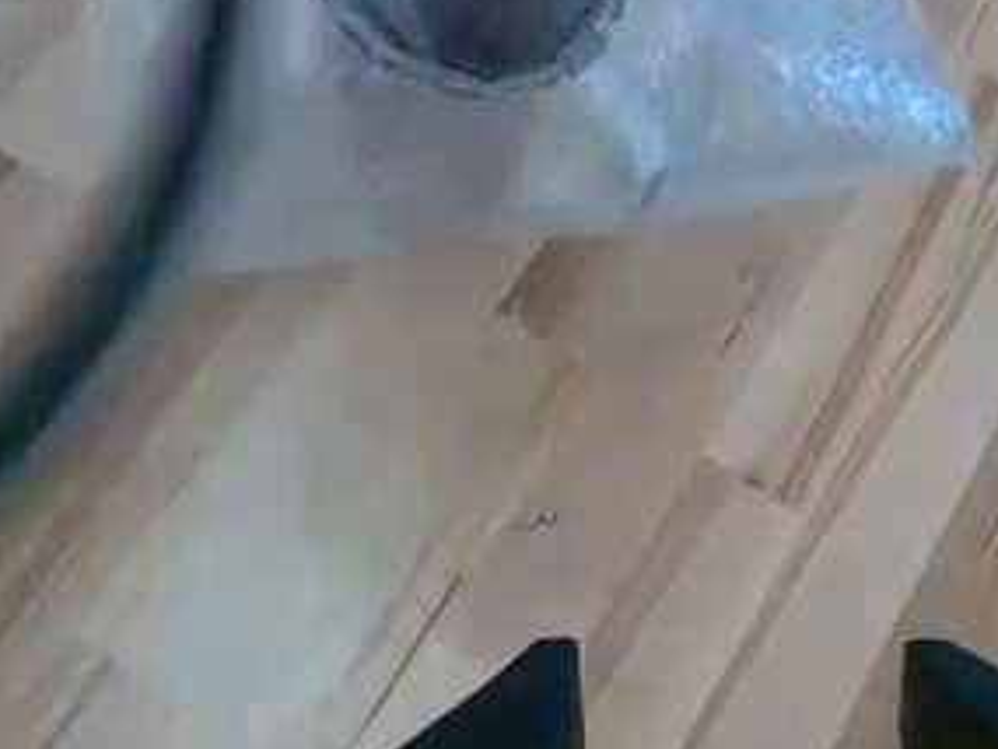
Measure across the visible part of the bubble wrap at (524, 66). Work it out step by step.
True size ≈ 26.8 cm
Edges: (246, 66), (940, 66)
Apparent size = 940 - 246 = 694 px
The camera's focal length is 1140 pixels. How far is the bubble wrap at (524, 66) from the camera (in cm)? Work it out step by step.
Depth = focal length · true size / apparent size = 1140 · 26.8 / 694 = 44.0 cm
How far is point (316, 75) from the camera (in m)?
0.41
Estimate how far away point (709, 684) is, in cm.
37.4
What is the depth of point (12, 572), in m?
0.34
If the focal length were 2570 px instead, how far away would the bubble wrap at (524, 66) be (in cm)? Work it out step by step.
Depth = focal length · true size / apparent size = 2570 · 26.8 / 694 = 99.2 cm
